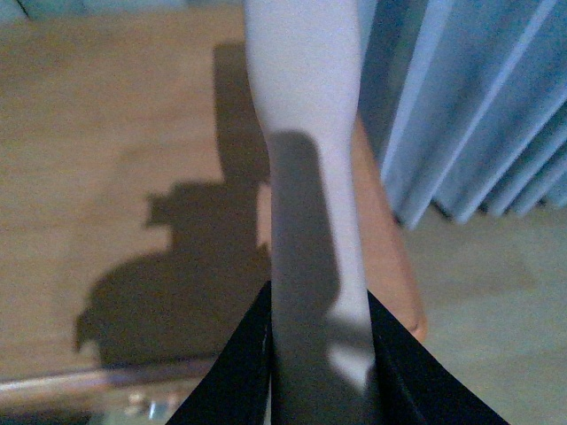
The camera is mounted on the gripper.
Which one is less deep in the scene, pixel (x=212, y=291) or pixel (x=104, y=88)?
Pixel (x=212, y=291)
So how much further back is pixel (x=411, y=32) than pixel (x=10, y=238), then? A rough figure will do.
Approximately 0.17 metres
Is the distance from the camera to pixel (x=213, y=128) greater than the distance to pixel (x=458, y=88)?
No
